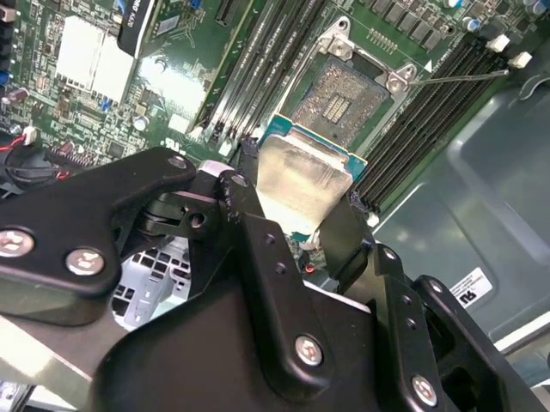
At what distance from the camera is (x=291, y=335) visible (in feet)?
0.204

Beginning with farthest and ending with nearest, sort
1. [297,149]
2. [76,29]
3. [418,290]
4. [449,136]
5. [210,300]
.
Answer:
[449,136] → [76,29] → [297,149] → [418,290] → [210,300]

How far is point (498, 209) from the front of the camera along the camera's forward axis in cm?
20.1

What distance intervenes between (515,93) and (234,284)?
247 mm

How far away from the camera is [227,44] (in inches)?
8.80

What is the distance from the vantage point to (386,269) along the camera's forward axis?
0.108 metres

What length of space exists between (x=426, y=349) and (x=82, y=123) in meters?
0.269

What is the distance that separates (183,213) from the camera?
10.3 cm

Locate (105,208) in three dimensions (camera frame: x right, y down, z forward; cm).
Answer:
(-3.6, 0.1, 7.4)

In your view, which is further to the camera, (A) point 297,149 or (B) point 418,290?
(A) point 297,149

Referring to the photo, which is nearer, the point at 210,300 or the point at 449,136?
the point at 210,300

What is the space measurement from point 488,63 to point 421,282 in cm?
18.8

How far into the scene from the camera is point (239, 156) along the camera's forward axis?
0.135 meters

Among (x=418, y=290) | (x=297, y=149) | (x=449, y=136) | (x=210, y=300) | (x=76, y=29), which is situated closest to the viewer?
(x=210, y=300)

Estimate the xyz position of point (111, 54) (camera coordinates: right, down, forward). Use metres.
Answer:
(-0.105, -0.098, 0.220)

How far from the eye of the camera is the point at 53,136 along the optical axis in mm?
262

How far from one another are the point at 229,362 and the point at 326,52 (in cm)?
21.2

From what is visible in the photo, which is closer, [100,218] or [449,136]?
[100,218]

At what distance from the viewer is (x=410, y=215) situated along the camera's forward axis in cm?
26.9

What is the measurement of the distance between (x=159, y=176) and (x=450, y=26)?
0.216m

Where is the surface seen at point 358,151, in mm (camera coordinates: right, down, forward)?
(66, -41, 263)

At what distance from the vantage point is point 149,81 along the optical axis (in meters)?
0.238

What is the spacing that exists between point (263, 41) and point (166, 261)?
0.219 meters
